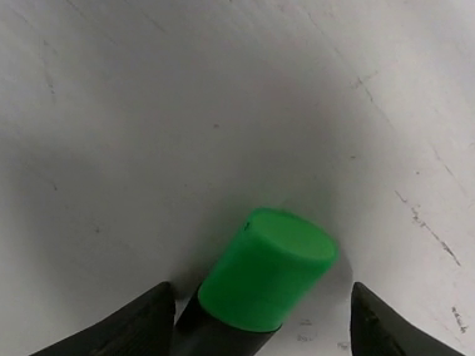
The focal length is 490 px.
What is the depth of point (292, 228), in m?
0.126
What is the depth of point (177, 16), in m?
0.096
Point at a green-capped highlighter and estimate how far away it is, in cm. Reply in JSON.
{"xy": [278, 255], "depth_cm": 11.8}
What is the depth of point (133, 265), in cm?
14.0
